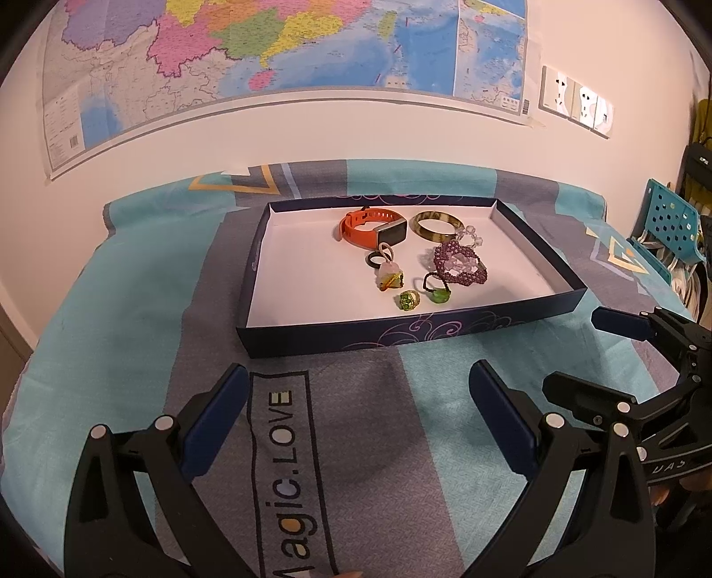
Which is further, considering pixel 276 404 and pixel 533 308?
pixel 533 308

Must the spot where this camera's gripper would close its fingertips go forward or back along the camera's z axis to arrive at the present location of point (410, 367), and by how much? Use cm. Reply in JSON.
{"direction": "forward", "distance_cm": 4.5}

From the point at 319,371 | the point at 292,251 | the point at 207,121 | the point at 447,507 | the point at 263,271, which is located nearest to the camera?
the point at 447,507

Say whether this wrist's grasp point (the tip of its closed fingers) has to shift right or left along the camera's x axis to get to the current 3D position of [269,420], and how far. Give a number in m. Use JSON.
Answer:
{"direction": "left", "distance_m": 0.053}

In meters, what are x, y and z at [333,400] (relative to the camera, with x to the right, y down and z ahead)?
(-0.015, 0.069, 0.156)

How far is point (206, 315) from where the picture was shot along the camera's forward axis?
19.9cm

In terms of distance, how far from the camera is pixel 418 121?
0.346m

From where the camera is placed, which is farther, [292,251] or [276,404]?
[292,251]

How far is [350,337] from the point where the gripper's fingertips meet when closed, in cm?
4.2

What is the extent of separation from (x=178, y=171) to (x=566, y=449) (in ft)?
1.634

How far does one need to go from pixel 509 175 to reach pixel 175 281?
0.519m

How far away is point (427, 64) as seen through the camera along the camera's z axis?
0.285 meters

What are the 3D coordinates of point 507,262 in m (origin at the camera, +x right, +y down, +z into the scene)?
(0.163, -0.027, 0.266)

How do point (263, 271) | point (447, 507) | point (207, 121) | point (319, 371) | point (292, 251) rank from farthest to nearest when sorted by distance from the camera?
1. point (207, 121)
2. point (292, 251)
3. point (263, 271)
4. point (319, 371)
5. point (447, 507)

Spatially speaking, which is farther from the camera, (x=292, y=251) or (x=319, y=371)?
(x=292, y=251)

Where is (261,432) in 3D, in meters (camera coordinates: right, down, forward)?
(-0.056, 0.085, 0.136)

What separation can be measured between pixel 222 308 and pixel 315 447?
5.31 inches

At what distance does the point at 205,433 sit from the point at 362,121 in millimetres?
396

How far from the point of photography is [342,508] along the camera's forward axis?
10.6 centimetres

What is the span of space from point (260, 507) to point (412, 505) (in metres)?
0.079

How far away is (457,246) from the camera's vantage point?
0.259 m

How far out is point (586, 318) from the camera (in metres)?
0.204

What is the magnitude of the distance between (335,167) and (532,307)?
0.309 meters

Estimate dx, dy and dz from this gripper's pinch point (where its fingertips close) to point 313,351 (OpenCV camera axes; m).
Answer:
(-0.029, 0.008, 0.046)

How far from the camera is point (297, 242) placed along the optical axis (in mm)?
277

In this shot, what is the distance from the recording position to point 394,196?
1.013 feet

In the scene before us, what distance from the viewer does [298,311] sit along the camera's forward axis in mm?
207
